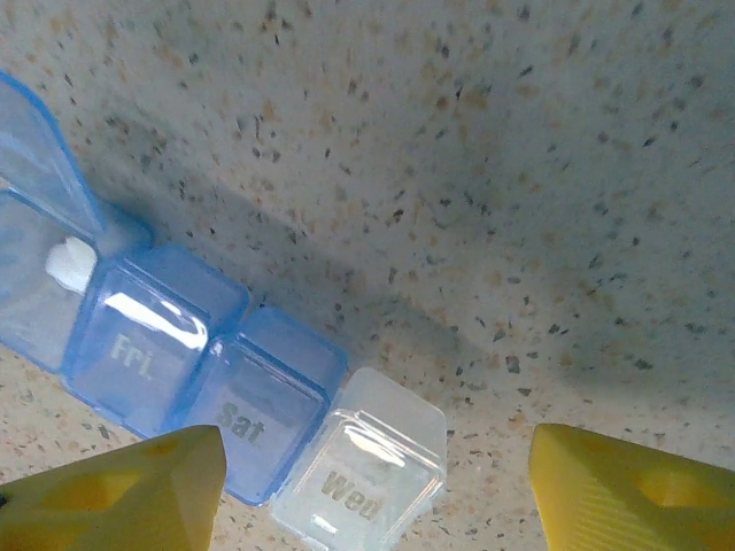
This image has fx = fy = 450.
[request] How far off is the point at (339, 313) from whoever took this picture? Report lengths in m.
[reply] 0.111 m
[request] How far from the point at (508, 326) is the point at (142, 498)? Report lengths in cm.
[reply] 7.9 cm
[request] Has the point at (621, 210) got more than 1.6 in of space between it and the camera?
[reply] Yes
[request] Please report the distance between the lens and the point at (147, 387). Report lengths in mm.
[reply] 101 mm
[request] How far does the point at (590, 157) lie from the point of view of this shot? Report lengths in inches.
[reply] 3.5 in
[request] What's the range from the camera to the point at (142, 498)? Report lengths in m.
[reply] 0.063 m
